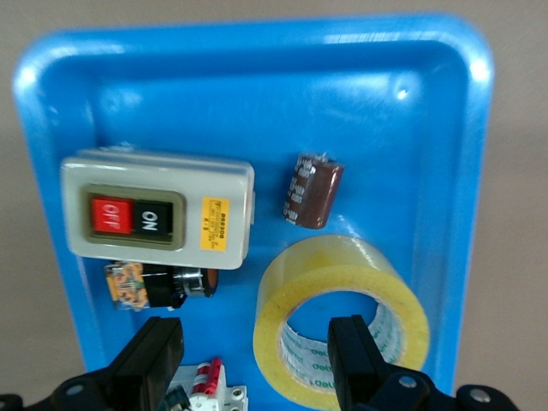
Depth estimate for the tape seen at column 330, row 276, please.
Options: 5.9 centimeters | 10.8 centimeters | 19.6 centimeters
19.6 centimeters
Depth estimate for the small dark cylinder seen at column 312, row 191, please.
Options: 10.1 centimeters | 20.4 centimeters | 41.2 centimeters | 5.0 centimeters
20.4 centimeters
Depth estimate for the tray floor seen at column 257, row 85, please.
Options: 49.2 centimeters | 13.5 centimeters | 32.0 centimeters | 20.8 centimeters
20.8 centimeters
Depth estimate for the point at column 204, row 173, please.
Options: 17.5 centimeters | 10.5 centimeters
17.5 centimeters
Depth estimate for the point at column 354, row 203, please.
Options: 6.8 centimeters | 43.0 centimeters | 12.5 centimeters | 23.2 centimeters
23.2 centimeters
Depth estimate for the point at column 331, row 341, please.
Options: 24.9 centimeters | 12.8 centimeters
12.8 centimeters
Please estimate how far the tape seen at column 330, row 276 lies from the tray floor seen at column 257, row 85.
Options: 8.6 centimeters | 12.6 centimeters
12.6 centimeters
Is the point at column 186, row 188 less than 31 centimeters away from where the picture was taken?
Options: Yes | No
Yes
